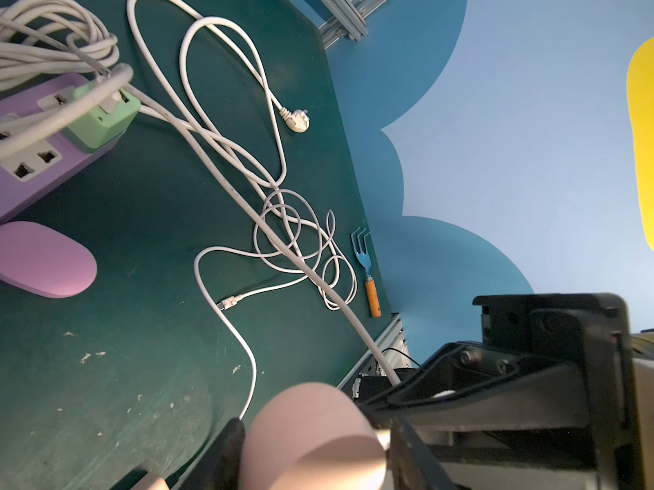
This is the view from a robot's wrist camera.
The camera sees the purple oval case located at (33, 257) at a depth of 18 cm.
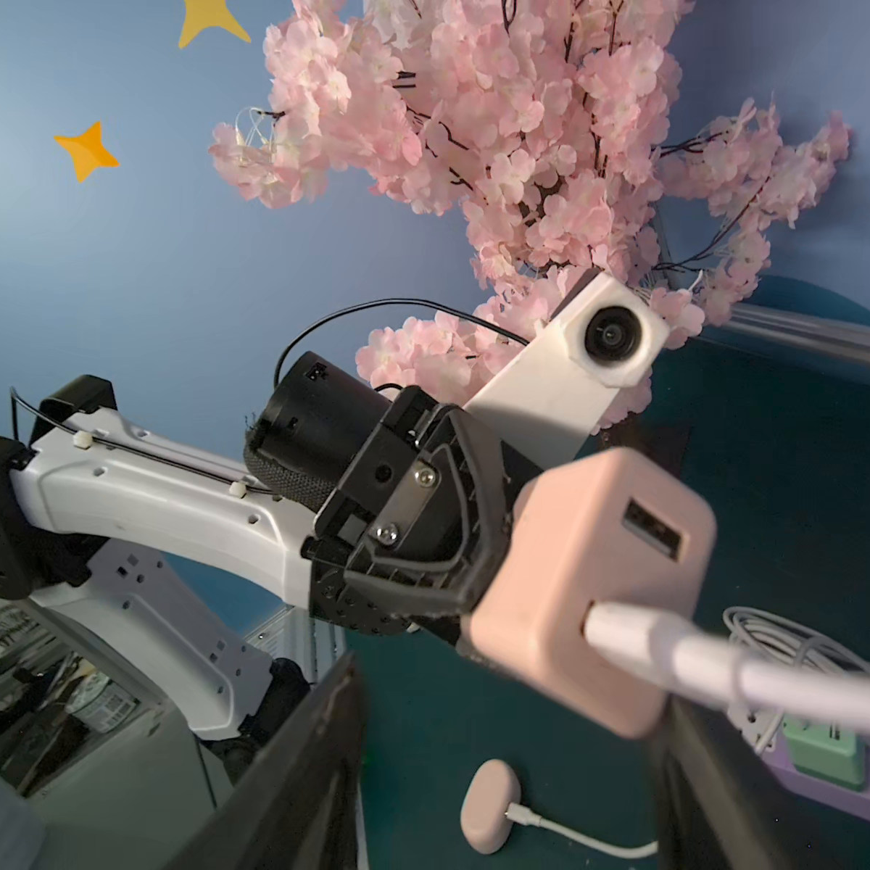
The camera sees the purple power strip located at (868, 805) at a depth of 31 cm.
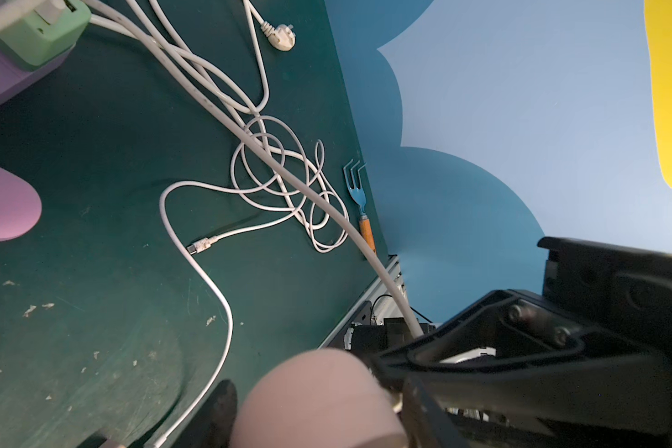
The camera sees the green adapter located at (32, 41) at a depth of 18 cm.
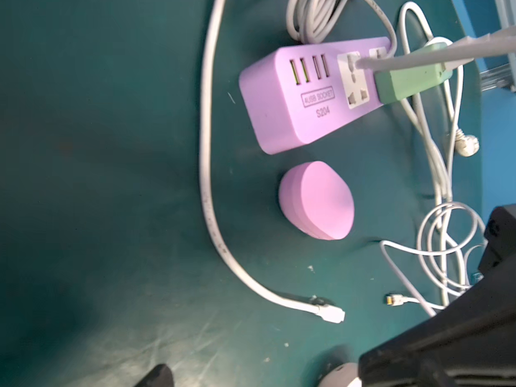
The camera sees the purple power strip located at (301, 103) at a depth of 15 cm.
